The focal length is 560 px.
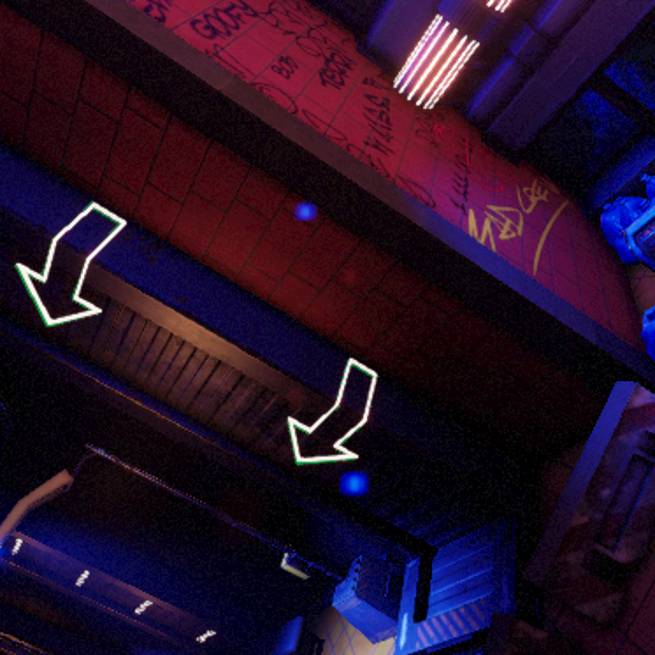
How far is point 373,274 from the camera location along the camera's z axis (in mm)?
6853

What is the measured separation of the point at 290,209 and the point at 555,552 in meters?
4.75

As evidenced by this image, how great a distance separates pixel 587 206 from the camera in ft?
32.2

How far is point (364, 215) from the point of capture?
6131mm

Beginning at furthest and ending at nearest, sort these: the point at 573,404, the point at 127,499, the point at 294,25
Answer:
the point at 127,499 → the point at 294,25 → the point at 573,404

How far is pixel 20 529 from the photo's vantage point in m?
12.3

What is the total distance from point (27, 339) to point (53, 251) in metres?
1.93

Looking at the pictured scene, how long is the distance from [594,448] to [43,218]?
22.3 feet

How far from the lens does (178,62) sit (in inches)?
218

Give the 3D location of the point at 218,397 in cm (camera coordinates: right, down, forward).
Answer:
(-154, 99, 793)

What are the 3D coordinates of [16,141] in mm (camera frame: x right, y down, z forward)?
(-3765, -2255, 6802)

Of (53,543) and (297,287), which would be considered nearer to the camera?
(297,287)

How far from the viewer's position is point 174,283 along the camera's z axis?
22.7 feet

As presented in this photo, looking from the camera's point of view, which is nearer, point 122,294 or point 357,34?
point 122,294

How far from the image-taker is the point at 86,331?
7.67 meters

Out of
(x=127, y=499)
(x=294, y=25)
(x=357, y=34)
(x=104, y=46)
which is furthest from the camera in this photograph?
(x=127, y=499)

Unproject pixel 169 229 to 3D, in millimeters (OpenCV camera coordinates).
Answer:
(-2005, -1248, 7123)

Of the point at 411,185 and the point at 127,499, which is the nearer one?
the point at 411,185

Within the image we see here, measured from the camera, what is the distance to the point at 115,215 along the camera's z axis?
703cm

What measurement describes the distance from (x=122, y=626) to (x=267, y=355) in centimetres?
1468

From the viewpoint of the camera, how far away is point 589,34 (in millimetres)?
8009

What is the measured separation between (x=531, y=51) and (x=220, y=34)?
4.74 metres

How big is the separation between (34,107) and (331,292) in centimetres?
406
